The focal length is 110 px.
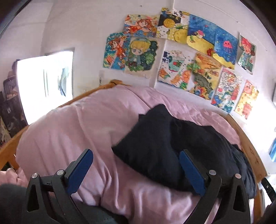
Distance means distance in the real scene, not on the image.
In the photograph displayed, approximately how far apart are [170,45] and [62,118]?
880 mm

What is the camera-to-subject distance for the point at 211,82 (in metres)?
0.70

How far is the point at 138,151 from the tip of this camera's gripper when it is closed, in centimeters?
3.3

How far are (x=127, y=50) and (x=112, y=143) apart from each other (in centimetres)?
88.9

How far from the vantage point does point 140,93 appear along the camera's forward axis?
2.255 ft

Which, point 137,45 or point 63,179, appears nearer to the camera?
point 63,179

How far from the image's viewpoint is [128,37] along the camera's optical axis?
0.73 metres

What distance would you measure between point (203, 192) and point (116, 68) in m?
1.05

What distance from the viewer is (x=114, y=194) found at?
0.17 meters

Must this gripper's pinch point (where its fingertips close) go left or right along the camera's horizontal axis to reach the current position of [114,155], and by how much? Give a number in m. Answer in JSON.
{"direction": "left", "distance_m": 0.043}

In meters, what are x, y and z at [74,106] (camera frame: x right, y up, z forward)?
(-0.215, 0.049, 0.321)

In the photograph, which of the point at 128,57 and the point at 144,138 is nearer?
the point at 144,138

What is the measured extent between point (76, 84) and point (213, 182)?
4.901 feet

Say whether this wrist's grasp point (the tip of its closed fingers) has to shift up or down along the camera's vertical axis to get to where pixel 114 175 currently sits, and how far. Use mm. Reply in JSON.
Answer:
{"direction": "down", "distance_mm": 73}

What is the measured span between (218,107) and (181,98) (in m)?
0.40

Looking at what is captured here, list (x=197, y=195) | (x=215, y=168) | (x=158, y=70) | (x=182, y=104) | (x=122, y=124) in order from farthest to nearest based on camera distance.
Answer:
(x=158, y=70), (x=182, y=104), (x=122, y=124), (x=197, y=195), (x=215, y=168)

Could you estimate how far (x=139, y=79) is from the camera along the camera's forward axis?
90.7cm

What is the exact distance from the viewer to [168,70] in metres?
0.79

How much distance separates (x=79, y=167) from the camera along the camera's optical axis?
0.08 meters

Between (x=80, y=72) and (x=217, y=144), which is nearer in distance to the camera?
(x=217, y=144)

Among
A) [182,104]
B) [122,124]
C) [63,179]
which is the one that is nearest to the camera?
[63,179]

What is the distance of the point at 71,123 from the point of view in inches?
9.58

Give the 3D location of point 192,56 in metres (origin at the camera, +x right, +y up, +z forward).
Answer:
(0.462, 0.519, 0.657)

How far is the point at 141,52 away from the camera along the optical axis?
77.7 cm

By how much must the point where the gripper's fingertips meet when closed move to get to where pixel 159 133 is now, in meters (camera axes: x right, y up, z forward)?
(0.046, 0.008, 0.072)

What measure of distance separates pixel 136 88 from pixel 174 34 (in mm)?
562

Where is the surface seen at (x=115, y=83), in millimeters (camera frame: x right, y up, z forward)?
(-185, 329, 899)
